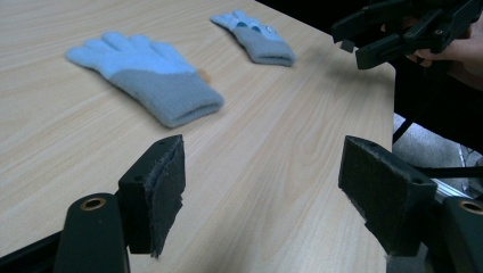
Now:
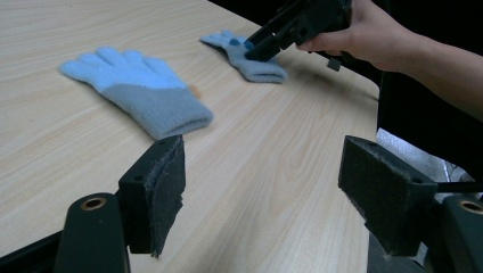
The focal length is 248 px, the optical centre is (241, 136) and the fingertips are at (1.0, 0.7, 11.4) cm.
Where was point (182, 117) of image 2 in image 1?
[192, 103]
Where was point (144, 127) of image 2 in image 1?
[153, 114]
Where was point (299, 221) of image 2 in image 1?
[315, 208]
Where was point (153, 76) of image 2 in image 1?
[160, 61]
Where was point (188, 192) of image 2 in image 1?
[200, 180]
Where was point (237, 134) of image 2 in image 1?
[249, 119]
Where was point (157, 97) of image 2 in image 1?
[165, 82]
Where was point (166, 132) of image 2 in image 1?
[176, 118]
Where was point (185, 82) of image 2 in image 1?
[194, 66]
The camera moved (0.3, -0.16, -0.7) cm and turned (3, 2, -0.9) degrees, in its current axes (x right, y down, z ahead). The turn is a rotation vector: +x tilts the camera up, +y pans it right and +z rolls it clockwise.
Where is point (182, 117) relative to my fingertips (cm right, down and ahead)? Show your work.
Match in image 1: (192, 103)
Lens distortion: small
Without the rotation = (192, 103) rotated by (-3, -2, 0.9) degrees = (184, 115)
Parallax in x = 184 − 182 = 2 px, too small to triangulate
Depth by eye ≈ 19.0 cm
Right of the camera = (x − centre x) × depth ÷ focal length = (182 − 241) × 19.0 ÷ 248 = -4.5 cm
Down from the camera = (y − centre y) × depth ÷ focal length = (117 − 136) × 19.0 ÷ 248 = -1.5 cm
From the fingertips = (right, down, depth) − fingertips = (-4.5, -1.5, 19.0) − (1.0, 0.7, 11.4) = (-5.5, -2.2, 7.6) cm
If I closed now, would that point be between the fingertips? no
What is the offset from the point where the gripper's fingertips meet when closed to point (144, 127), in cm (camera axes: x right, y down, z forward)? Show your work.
Match in image 1: (153, 114)
Lens distortion: small
Without the rotation = (153, 114) rotated by (-3, -2, 0.9) degrees = (144, 125)
Parallax in y = 125 − 127 = -2 px, too small to triangulate
Depth by eye ≈ 18.3 cm
Right of the camera = (x − centre x) × depth ÷ focal length = (144 − 241) × 18.3 ÷ 248 = -7.2 cm
Down from the camera = (y − centre y) × depth ÷ focal length = (127 − 136) × 18.3 ÷ 248 = -0.7 cm
From the fingertips = (right, down, depth) − fingertips = (-7.2, -0.7, 18.3) − (1.0, 0.7, 11.4) = (-8.2, -1.4, 6.9) cm
If I closed now, would that point be between the fingertips? no
